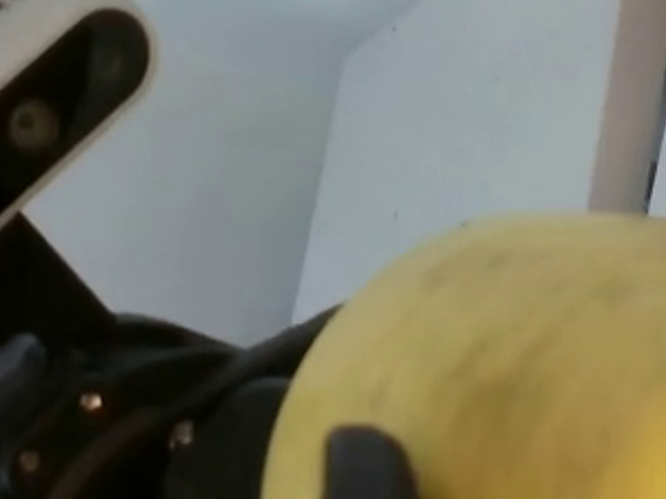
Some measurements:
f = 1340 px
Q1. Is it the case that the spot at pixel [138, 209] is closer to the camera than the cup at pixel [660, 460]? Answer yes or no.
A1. No

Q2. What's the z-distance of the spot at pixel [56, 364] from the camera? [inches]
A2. The depth is 9 inches.

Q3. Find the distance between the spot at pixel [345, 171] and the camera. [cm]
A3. It's roughly 125 centimetres from the lens.

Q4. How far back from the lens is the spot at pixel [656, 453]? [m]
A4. Roughly 0.09 metres.

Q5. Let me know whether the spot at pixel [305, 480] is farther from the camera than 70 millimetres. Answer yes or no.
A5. Yes

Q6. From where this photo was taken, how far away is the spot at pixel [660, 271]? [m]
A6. 0.11 metres, roughly.

